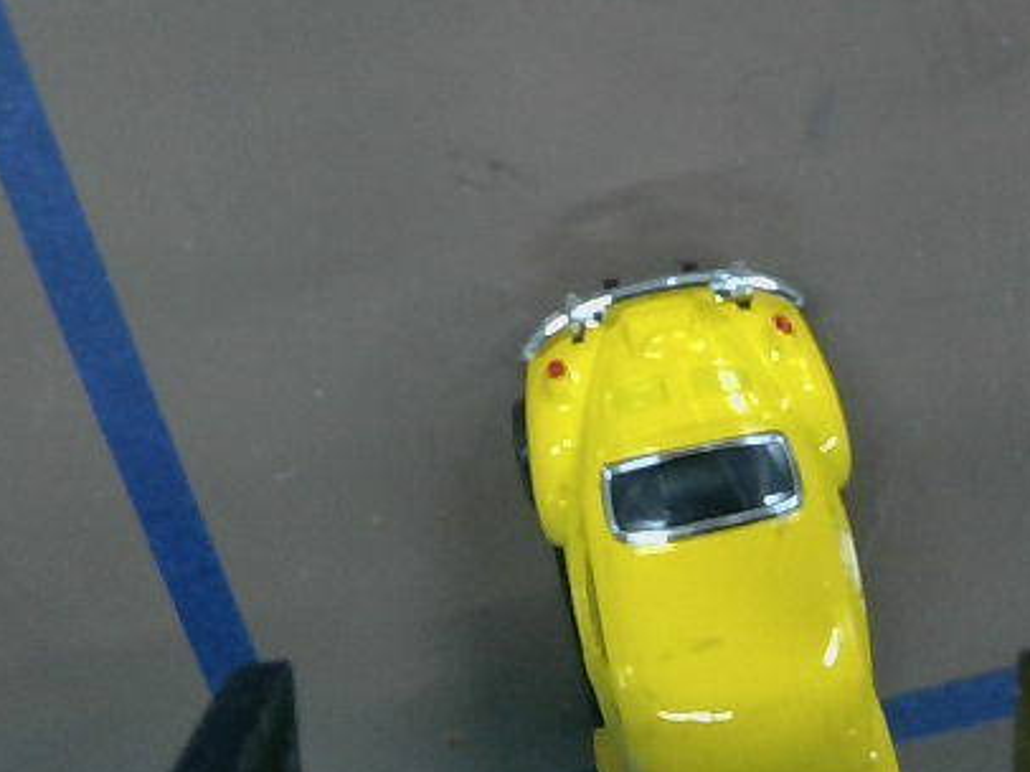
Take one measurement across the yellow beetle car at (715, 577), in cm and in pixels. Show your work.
True size ≈ 3.8 cm
Endpoints: (571, 599), (854, 556)
Size in pixels = √((854 − 571)² + (599 − 556)²) = 286 px
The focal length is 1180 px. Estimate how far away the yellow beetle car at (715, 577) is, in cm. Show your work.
Distance = focal length × true size / size in pixels = 1180 × 3.8 / 286 = 15.7 cm
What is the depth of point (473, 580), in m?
0.195
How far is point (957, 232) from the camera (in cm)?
18.0
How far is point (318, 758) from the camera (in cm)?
20.5
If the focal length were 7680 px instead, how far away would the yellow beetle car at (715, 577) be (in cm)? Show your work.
Distance = focal length × true size / size in pixels = 7680 × 3.8 / 286 = 102.0 cm
